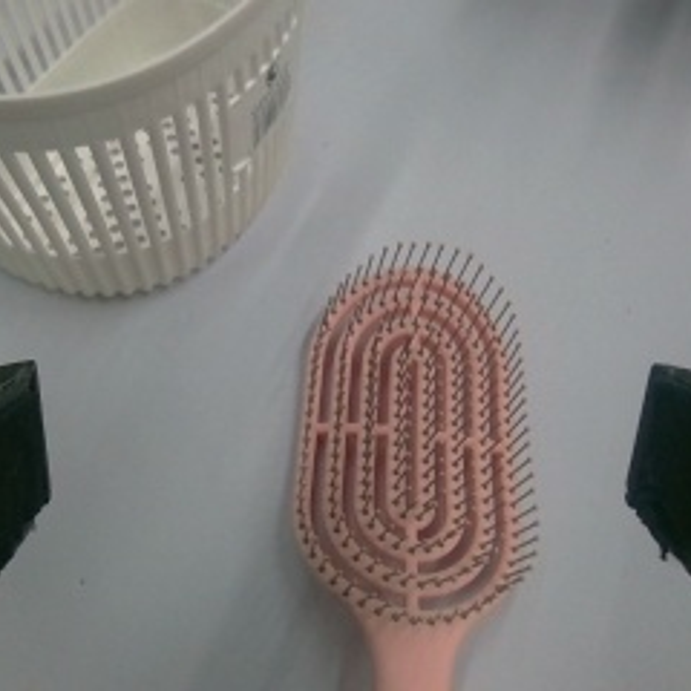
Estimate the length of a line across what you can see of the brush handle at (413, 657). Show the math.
True size ≈ 2.2 cm
Opposite edges: (372, 657), (453, 657)
Apparent size = 453 - 372 = 81 px
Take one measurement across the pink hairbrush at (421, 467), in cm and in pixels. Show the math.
True size ≈ 7.7 cm
Opposite edges: (300, 467), (528, 467)
Apparent size = 528 - 300 = 228 px
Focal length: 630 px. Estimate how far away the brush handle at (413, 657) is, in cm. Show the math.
Distance = focal length * true size / apparent size = 630 * 2.2 / 81 = 17.1 cm
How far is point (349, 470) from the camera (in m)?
0.199
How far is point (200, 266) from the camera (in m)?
0.242
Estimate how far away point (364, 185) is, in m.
0.274
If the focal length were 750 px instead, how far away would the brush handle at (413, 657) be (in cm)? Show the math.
Distance = focal length * true size / apparent size = 750 * 2.2 / 81 = 20.4 cm
